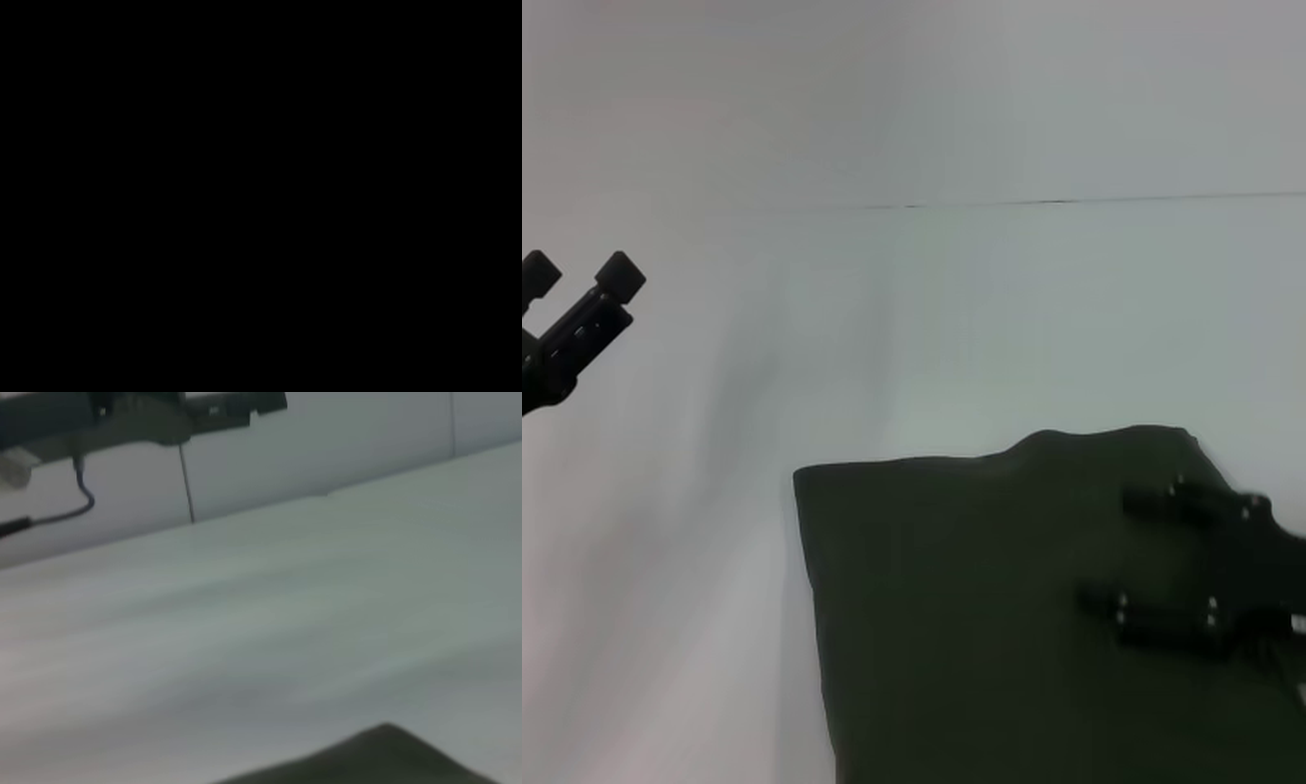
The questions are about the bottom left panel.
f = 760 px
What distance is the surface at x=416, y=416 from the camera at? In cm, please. 98.6
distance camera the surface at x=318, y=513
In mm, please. 845
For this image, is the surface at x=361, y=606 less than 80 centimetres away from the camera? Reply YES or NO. YES
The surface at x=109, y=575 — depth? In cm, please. 73.3
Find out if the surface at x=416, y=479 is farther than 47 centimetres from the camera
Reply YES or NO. YES
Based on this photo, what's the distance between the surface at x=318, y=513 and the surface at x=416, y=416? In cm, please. 24.5
